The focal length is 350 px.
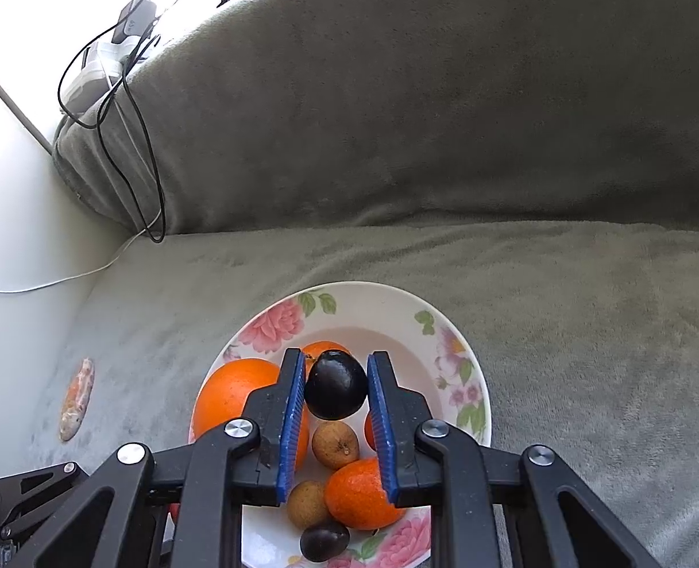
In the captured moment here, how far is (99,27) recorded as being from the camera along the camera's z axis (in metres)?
0.35

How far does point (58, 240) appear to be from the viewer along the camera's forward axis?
0.39 metres

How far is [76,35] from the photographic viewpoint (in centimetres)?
32.3

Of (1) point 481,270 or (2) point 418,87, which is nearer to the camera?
(2) point 418,87

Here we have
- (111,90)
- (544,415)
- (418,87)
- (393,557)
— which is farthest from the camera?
(111,90)

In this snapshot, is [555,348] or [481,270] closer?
[555,348]

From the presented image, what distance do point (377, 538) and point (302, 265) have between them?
0.21 meters

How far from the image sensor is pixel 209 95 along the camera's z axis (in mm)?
225

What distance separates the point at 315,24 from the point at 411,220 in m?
0.17

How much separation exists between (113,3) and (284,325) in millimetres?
639

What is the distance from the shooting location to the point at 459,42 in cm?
15.2

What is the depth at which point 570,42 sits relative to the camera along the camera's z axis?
0.412 feet

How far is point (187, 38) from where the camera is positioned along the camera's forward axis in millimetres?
187

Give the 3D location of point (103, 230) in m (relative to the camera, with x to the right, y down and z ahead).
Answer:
(-0.382, -0.081, 0.451)

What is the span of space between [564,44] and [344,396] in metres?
0.20

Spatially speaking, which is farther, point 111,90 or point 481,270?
point 111,90

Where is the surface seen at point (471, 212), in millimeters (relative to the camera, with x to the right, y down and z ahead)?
(93, -53, 253)

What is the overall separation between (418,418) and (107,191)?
1.572ft

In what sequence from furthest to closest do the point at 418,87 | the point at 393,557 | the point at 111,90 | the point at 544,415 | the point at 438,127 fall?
the point at 111,90 → the point at 438,127 → the point at 418,87 → the point at 544,415 → the point at 393,557

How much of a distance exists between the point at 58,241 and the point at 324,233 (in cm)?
41.4

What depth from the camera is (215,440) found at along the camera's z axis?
73 mm

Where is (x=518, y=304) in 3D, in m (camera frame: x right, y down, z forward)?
(0.101, 0.013, 0.195)

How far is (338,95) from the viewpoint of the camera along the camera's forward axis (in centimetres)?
20.6
